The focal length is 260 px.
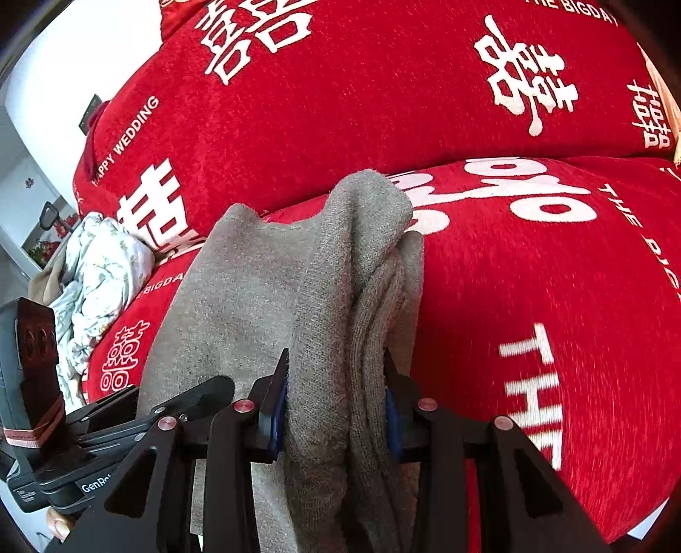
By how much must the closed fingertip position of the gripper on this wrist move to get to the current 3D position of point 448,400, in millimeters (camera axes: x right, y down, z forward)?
(75, 37, 22)

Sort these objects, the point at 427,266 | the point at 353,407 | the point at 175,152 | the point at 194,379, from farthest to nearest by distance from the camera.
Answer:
the point at 175,152 > the point at 427,266 > the point at 194,379 > the point at 353,407

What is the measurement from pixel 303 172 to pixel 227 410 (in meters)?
0.42

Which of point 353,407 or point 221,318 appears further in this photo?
point 221,318

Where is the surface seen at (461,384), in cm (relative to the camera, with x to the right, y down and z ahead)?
(8.6, 6.4, 15.4)

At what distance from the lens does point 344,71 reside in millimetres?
287

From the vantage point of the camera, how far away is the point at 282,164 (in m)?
0.41

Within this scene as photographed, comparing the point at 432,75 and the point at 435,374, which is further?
the point at 432,75

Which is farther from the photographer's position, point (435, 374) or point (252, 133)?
point (252, 133)

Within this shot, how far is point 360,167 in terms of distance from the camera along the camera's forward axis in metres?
0.40

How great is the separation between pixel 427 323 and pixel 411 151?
0.30 meters

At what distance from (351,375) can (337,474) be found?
38 millimetres

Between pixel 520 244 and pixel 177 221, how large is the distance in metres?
0.68

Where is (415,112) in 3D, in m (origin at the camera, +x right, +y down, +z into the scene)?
(0.118, -0.259, 0.305)

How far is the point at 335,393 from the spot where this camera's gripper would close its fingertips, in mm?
41

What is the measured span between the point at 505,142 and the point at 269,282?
0.41 meters

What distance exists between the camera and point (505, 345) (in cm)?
15.3

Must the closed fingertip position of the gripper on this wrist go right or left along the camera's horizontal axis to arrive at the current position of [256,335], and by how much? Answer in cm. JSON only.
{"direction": "left", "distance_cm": 4.6}

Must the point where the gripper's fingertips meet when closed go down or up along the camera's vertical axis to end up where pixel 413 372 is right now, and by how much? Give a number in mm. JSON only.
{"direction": "down", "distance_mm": 22}

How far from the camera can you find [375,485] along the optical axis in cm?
7.3

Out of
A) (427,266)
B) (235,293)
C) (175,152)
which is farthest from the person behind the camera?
(175,152)

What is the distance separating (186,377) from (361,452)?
113 millimetres

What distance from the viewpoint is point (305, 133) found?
0.36 m

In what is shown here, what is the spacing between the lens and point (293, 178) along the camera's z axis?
433mm

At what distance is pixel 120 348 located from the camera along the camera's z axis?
0.44 metres

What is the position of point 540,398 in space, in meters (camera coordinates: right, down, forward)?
(0.133, 0.070, 0.118)

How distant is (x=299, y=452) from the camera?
3.11 inches
